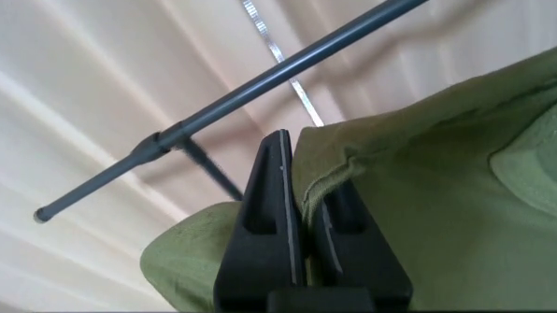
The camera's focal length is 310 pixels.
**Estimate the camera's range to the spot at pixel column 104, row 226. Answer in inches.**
Approximately 32.0 inches.

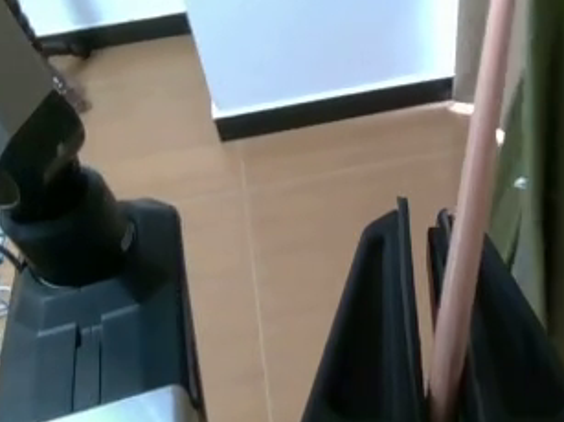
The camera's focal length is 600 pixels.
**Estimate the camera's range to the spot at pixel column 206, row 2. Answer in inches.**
Approximately 73.5 inches.

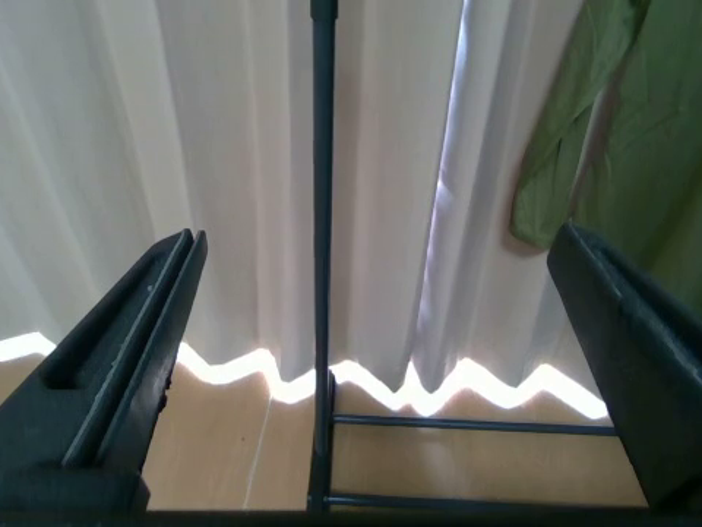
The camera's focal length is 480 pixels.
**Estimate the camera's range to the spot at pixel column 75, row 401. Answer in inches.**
Approximately 3.8 inches.

